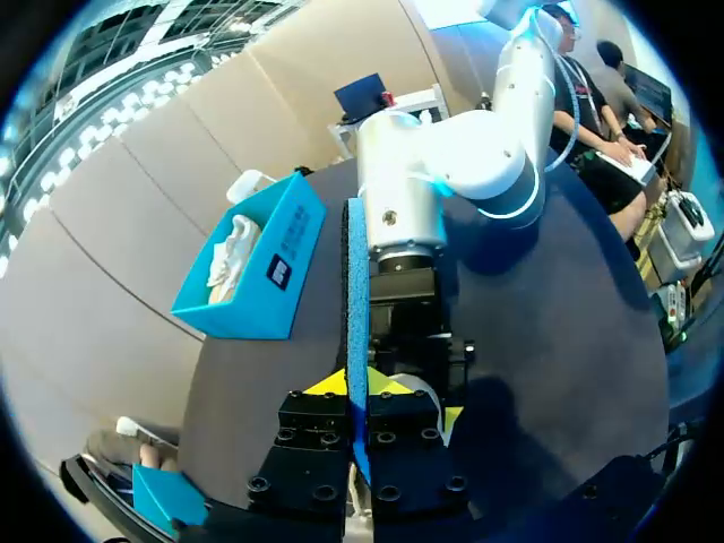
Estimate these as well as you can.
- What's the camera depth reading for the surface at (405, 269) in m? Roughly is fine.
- I'd say 0.23 m.
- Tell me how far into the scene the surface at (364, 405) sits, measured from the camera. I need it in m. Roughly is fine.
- Close to 0.09 m.
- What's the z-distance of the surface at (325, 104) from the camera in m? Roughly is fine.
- Roughly 1.81 m from the viewpoint.
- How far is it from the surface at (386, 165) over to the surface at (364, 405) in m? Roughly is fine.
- About 0.23 m, straight-line.
